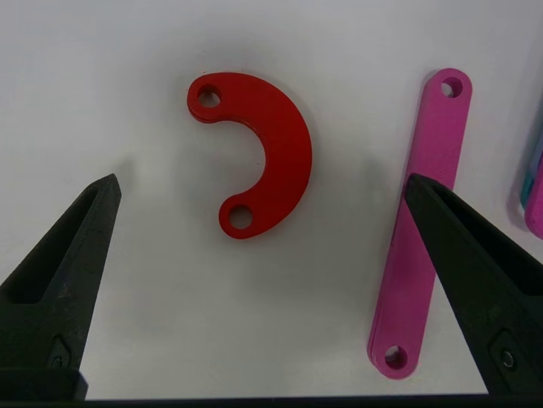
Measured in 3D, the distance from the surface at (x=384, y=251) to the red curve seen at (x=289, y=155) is 2 inches.
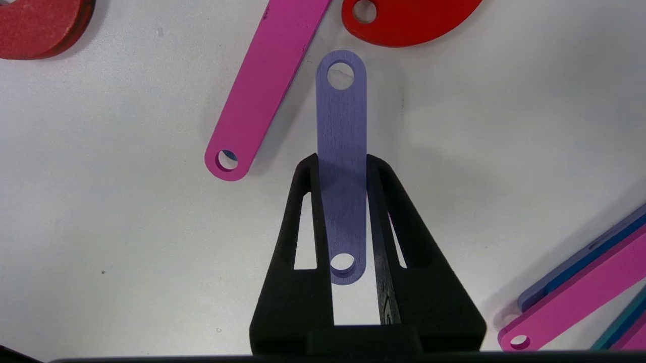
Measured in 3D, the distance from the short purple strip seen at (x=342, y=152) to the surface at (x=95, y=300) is 7 inches.
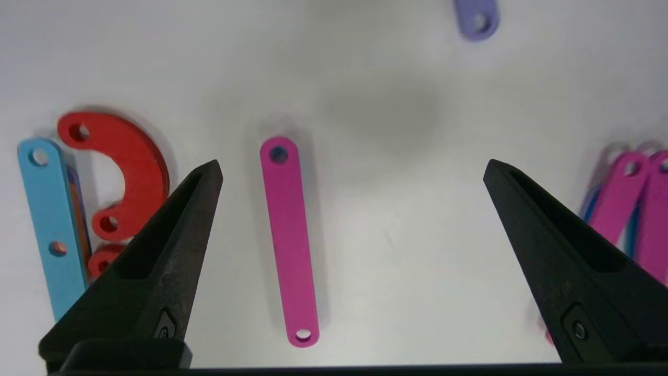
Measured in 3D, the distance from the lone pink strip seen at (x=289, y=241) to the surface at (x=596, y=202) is 7 inches.
